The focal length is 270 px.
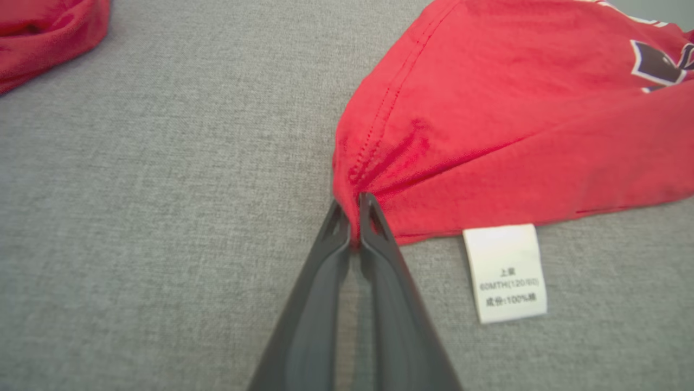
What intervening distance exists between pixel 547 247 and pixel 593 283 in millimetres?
21

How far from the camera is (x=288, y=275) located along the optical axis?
89 millimetres

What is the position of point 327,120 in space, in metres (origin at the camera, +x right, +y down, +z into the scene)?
(-0.009, -0.031, 0.126)

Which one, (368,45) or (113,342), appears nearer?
(113,342)

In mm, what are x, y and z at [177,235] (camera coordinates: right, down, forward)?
(-60, 18, 92)

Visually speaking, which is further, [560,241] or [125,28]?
[125,28]

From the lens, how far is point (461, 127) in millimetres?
124

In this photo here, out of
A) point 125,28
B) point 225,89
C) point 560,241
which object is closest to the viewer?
point 560,241

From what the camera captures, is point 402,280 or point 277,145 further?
point 277,145

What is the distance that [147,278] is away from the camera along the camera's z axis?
0.277 ft

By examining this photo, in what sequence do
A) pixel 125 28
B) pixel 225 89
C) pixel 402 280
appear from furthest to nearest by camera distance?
1. pixel 125 28
2. pixel 225 89
3. pixel 402 280

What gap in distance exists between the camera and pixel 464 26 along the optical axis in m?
0.172

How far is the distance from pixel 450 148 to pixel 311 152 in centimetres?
6.0

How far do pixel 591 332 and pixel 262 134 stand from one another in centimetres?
14.9

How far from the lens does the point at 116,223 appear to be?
9.2cm

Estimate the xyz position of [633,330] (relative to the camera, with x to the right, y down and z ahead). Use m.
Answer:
(0.106, 0.054, 0.091)

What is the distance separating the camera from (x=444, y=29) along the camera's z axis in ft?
0.556

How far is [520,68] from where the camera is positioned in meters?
0.155

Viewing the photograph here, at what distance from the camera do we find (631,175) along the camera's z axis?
0.119 metres

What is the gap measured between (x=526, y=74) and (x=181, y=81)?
192 mm

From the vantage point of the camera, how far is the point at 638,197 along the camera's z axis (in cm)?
11.7

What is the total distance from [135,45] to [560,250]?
23.6 centimetres

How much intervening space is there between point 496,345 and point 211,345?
9.1cm
